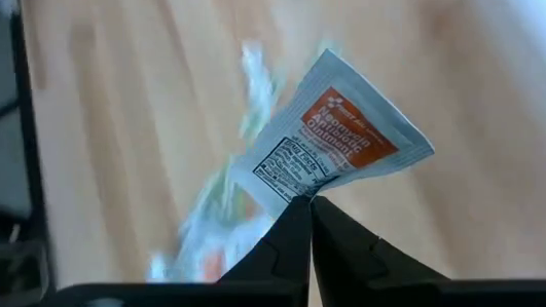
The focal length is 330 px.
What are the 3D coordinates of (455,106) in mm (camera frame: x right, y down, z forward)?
(119, -31, 212)

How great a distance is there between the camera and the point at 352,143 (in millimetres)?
93

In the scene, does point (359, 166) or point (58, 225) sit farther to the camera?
point (58, 225)

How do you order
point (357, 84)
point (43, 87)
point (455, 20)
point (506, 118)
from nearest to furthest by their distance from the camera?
point (357, 84)
point (506, 118)
point (455, 20)
point (43, 87)

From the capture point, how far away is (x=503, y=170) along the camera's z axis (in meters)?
0.196

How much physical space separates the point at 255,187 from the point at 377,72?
0.165 meters

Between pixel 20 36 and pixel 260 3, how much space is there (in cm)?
30.6

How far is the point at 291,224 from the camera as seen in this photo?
82mm

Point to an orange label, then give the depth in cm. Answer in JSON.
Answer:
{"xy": [333, 139], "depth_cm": 9.3}

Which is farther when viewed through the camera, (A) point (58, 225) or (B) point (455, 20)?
(A) point (58, 225)

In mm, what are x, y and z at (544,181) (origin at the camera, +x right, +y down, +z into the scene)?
(159, 16, 187)

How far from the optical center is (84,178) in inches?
12.51

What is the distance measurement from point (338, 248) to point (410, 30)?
0.690 ft

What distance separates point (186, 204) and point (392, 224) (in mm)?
158

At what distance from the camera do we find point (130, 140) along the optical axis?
1.006ft

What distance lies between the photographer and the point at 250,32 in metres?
0.280

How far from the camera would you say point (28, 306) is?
0.282 meters

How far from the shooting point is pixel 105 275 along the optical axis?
289 mm
